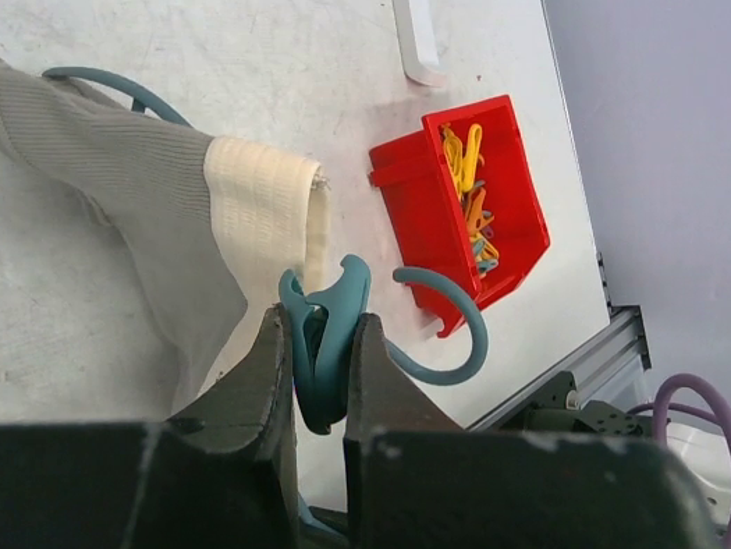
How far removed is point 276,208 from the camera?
0.542ft

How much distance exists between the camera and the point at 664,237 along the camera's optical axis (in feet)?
2.366

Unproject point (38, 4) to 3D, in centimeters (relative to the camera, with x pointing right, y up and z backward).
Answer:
(-18.8, 15.5, -30.4)

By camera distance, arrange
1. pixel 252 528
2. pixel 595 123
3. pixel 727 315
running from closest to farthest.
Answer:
pixel 252 528 → pixel 727 315 → pixel 595 123

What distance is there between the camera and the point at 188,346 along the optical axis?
1.039 ft

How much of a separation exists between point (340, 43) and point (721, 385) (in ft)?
2.134

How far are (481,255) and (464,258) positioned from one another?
0.319ft

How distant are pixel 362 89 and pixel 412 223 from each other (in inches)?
4.87

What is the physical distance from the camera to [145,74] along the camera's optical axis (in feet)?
1.124

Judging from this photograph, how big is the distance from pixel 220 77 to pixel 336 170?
114 millimetres

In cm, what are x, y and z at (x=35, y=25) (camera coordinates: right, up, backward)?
(-18.9, 14.2, -30.3)

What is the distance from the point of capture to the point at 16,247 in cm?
29.0

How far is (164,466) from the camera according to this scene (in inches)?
1.32

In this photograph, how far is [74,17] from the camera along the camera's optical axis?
1.038 ft

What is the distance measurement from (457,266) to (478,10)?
1.072 ft

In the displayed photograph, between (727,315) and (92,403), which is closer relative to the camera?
(92,403)

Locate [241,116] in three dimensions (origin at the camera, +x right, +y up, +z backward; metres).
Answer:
(-0.089, 0.113, -0.387)

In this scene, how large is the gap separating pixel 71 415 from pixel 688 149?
0.714 meters

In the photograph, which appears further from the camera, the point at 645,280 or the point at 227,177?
the point at 645,280

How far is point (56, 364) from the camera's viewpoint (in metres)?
0.299

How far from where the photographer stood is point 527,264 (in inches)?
20.16

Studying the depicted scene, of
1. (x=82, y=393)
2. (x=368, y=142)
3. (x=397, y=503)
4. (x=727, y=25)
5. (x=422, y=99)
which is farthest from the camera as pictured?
(x=727, y=25)

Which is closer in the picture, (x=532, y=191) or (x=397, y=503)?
(x=397, y=503)
